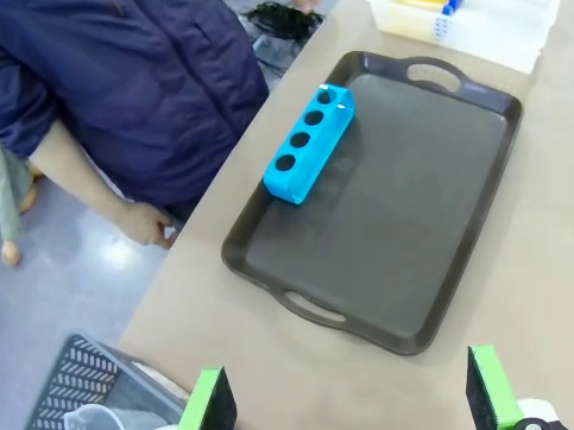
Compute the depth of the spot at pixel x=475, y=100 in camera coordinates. 22.6in
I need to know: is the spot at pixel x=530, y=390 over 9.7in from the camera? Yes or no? yes
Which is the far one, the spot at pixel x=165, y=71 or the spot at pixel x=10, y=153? the spot at pixel x=10, y=153
